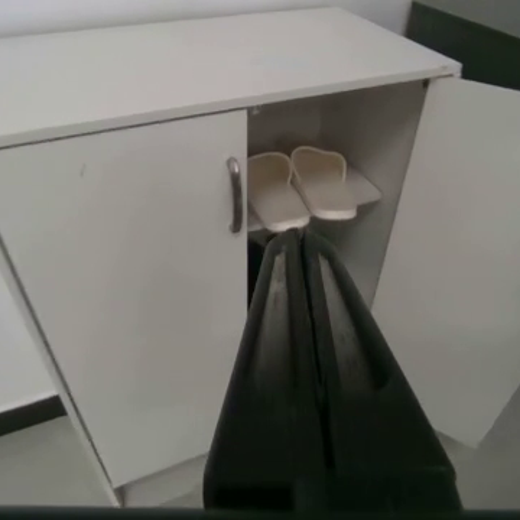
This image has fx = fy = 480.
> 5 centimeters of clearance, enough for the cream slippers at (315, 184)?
no
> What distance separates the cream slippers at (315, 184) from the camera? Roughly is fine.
Close to 66 centimeters.
